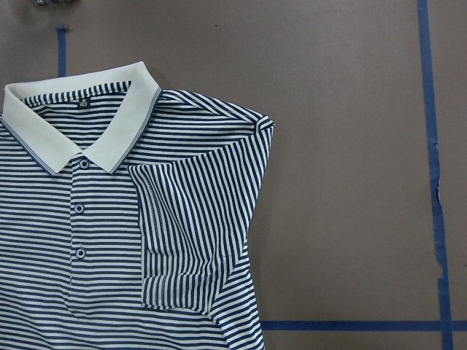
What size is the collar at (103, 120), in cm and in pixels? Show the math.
Physical size ≈ 16.4 cm
Endpoints: (14, 136), (152, 112)
Size in the image = √((152 − 14)² + (136 − 112)²) = 140 px
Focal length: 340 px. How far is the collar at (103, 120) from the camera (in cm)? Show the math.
Distance = focal length × physical size / size in the image = 340 × 16.4 / 140 = 39.8 cm
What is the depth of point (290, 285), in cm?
34.6
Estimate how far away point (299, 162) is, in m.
0.354
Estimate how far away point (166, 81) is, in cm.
38.1
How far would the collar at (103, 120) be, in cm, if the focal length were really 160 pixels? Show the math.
Distance = focal length × physical size / size in the image = 160 × 16.4 / 140 = 18.7 cm
